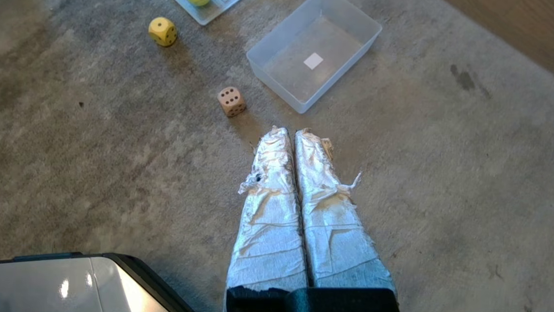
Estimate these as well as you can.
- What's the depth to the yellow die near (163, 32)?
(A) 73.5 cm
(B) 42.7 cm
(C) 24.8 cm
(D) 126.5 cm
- (A)
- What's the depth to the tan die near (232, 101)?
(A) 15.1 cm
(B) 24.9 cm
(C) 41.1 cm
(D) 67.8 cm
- (D)
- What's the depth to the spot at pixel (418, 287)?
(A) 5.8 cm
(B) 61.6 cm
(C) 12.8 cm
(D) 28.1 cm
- (B)
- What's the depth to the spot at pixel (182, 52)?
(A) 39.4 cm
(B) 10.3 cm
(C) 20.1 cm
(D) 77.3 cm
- (D)
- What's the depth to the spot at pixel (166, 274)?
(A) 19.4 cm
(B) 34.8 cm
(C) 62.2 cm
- (C)
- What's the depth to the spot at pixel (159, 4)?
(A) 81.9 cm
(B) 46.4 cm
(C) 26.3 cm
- (A)
